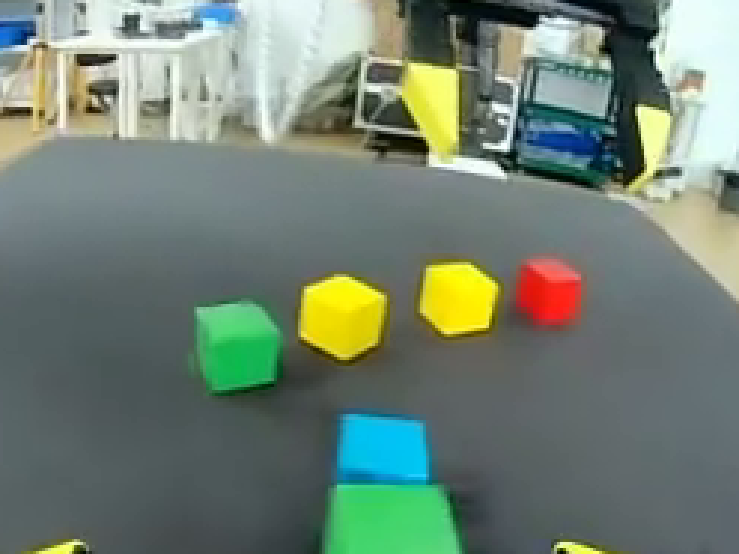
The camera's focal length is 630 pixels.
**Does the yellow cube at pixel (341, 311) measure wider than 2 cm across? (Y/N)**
Y.

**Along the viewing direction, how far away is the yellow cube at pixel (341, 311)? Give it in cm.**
Approximately 31 cm.

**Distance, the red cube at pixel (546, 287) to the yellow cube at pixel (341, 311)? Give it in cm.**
Approximately 14 cm.

